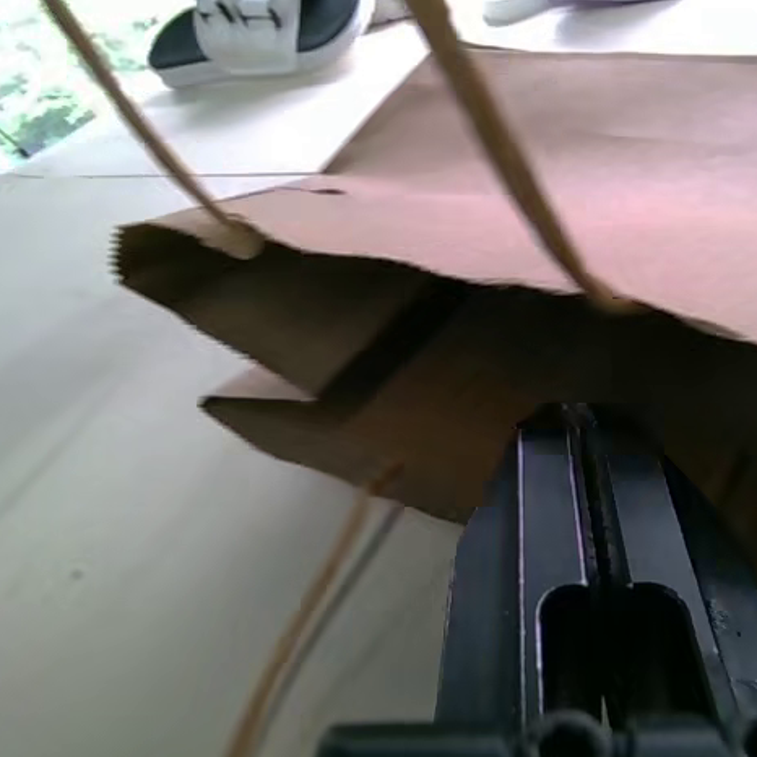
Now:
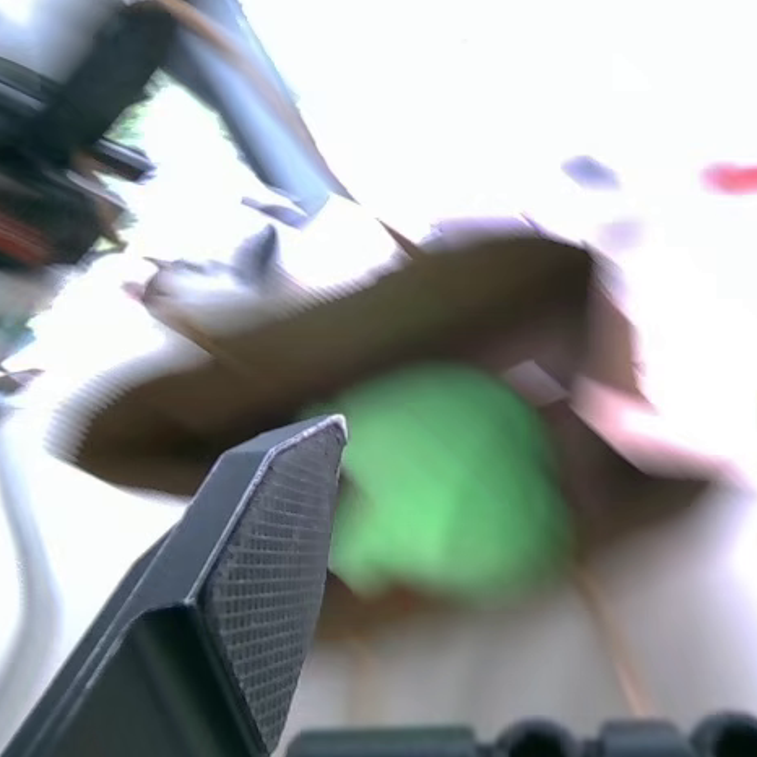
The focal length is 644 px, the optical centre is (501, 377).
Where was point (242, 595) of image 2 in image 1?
on the gripper
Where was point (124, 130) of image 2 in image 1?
out of view
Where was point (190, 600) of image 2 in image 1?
on the gripper
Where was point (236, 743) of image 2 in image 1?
on the gripper
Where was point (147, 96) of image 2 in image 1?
out of view
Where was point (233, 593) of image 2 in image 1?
on the gripper
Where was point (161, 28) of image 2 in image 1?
out of view
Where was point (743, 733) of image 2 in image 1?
on the gripper
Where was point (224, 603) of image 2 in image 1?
on the gripper
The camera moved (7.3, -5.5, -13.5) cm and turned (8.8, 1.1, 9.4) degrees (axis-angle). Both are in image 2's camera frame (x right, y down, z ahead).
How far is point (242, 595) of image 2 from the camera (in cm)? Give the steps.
In image 1: it moves with the camera, so can't triangulate
Depth by eye ≈ 6.6 cm
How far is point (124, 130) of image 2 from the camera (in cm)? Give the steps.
In image 1: out of view, so can't triangulate
Depth by eye ≈ 19.7 cm
